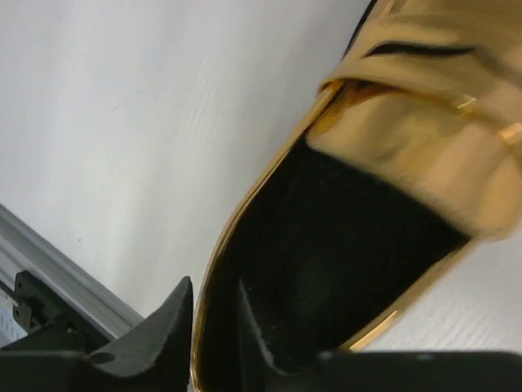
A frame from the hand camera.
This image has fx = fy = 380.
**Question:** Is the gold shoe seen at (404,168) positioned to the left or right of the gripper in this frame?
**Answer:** right

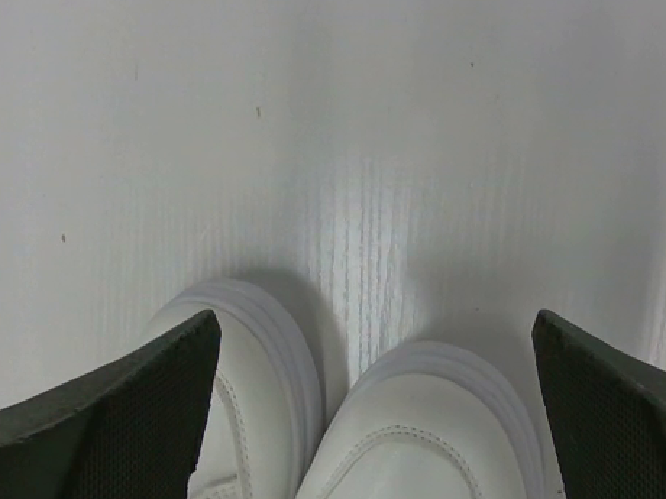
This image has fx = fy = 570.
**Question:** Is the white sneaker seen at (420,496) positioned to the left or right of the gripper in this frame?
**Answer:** right

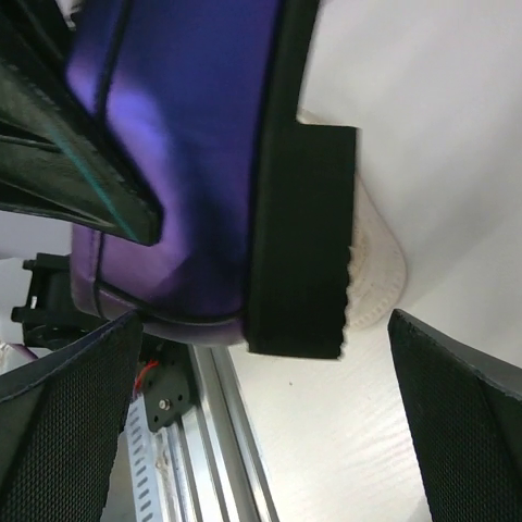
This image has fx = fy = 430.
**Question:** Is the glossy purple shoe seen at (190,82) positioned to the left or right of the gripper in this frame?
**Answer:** left

